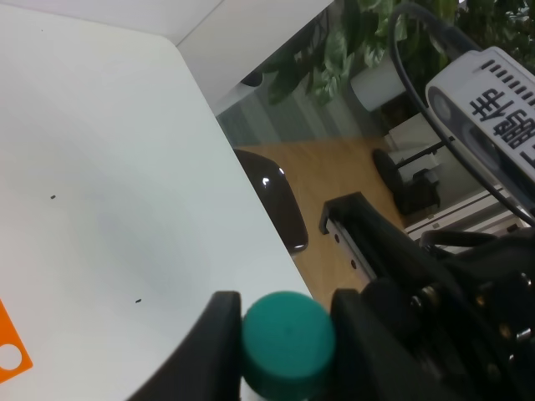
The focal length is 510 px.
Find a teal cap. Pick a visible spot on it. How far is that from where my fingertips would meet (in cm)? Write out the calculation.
Where the fingertips would meet: at (286, 327), depth ≈ 12.4 cm
Teal cap: at (287, 342), depth ≈ 10.7 cm
Ahead = object depth - fingertip depth = 10.7 - 12.4 = -1.7 cm
Right of the fingertips ≈ 0.0 cm
Down from the fingertips ≈ -0.1 cm
Straight-line distance = √(ahead² + right² + down²) = √((-1.7)² + 0.0² + (-0.1)²) = 1.7 cm
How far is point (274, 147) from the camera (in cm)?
261.8
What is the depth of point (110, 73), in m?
0.567
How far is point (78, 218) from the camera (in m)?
0.443
